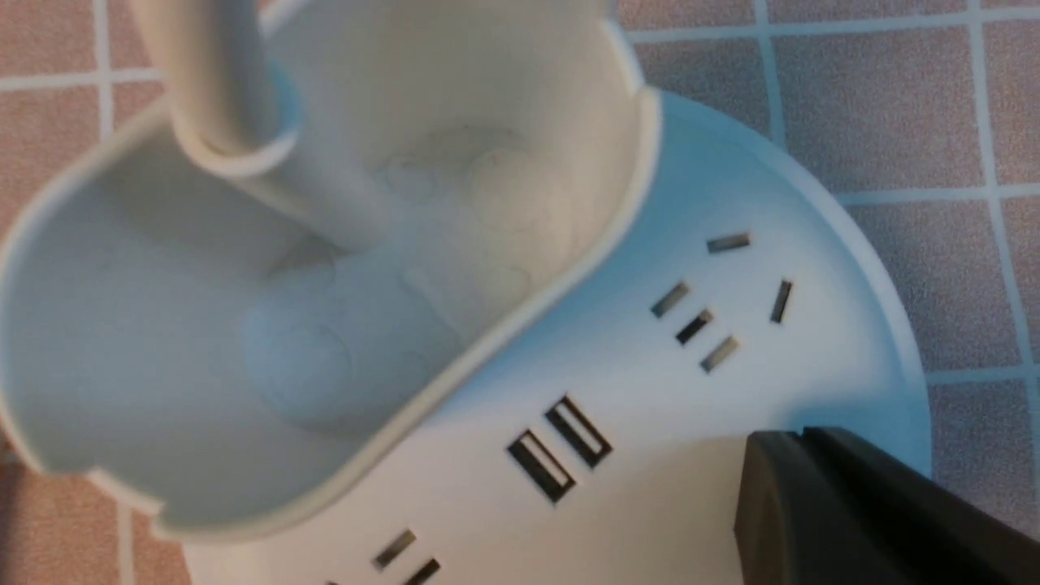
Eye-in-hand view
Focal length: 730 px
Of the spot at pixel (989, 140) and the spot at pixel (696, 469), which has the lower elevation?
The spot at pixel (989, 140) is lower.
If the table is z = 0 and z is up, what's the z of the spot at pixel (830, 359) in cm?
It's 3.1 cm up.
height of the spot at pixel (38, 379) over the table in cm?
Its height is 7.7 cm.
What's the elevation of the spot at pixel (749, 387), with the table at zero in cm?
Its height is 3.1 cm.
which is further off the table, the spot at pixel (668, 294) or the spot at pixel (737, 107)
The spot at pixel (668, 294) is higher.
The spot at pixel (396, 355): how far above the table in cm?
Its height is 2.9 cm.
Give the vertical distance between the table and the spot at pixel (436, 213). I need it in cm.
Its height is 2.9 cm.
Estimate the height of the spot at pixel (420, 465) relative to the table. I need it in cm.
Its height is 3.1 cm.
